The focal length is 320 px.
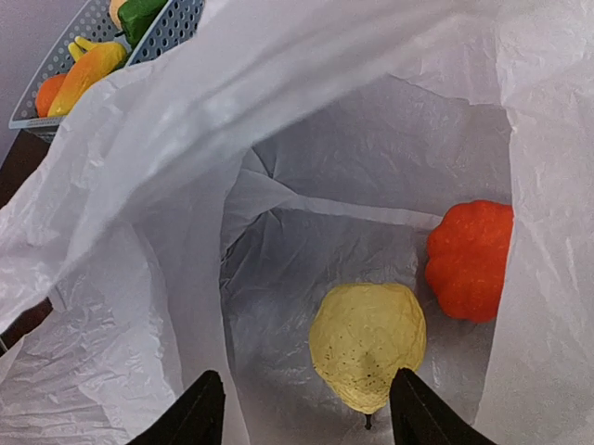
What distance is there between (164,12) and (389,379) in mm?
360

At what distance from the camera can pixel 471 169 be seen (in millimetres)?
235

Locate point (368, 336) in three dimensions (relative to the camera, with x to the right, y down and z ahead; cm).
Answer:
(3.3, 5.8, 14.9)

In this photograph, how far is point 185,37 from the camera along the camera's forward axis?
299 millimetres

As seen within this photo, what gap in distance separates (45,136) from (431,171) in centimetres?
42.7

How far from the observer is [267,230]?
9.65 inches

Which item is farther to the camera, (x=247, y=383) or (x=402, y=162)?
(x=402, y=162)

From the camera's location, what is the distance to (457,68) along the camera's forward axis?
266 millimetres

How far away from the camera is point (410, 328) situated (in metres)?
0.15

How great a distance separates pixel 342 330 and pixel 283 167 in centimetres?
14.9

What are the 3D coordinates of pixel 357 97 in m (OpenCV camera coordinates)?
(0.051, -0.112, 0.270)

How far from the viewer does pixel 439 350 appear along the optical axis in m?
0.20

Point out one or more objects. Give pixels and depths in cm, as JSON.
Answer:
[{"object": "orange ribbed fruit", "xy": [471, 260], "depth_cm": 17.1}, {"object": "yellow fruit", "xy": [368, 345], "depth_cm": 14.8}]

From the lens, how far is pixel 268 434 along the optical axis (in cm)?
19.8

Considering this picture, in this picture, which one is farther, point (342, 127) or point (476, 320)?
point (342, 127)

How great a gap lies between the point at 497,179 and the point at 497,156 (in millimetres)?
23

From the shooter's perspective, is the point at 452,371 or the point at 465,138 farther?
the point at 465,138

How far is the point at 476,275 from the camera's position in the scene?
16.6cm
